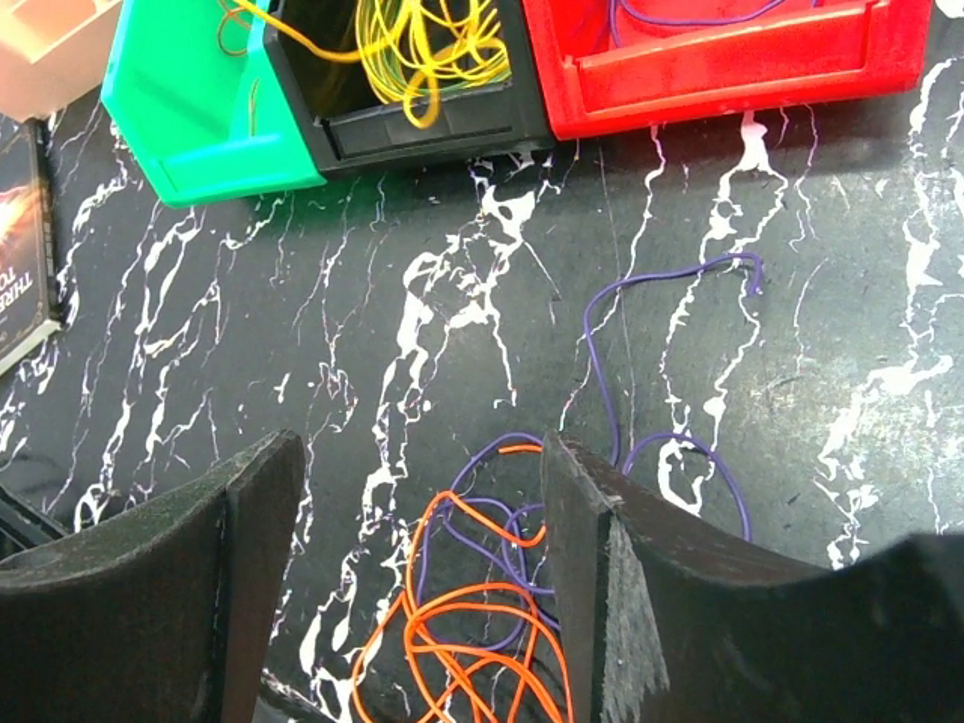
Cropping away the half of the image with the part of the green bin at column 186, row 97, which half would be kept, left or right?
[a] left [b] right
Answer: [b]
Which side edge, left or right, could the red bin at column 820, row 51 reach with the shorter sideways trip?
[a] right [b] left
Answer: [a]
